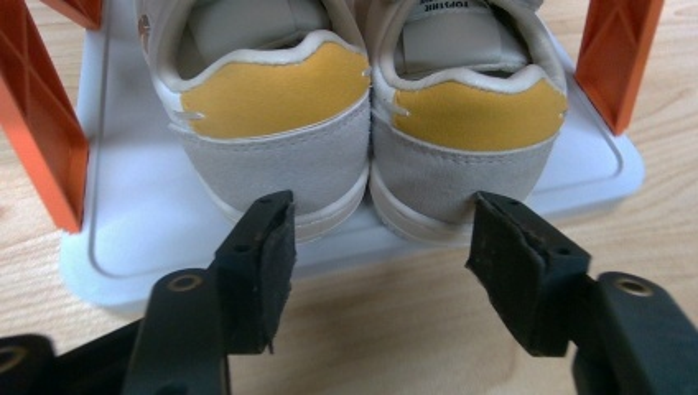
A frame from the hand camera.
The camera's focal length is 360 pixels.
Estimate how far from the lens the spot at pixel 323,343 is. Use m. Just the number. 0.128
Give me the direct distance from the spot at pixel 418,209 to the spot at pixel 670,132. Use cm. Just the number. 17.5
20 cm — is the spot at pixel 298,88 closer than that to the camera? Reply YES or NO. YES.
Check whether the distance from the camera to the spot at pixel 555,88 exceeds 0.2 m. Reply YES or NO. NO.
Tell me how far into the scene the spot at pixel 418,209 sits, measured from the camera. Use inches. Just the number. 4.2
